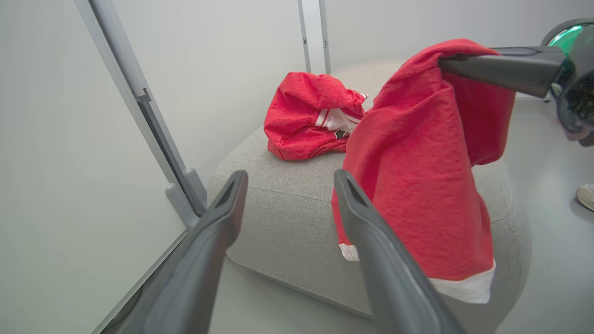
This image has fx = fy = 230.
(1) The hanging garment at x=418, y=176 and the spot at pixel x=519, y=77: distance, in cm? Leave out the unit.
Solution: 8.6
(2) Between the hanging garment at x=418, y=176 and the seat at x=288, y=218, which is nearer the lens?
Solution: hanging garment
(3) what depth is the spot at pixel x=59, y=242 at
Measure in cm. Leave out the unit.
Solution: 42.4
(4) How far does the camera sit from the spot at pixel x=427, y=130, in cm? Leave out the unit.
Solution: 15.9
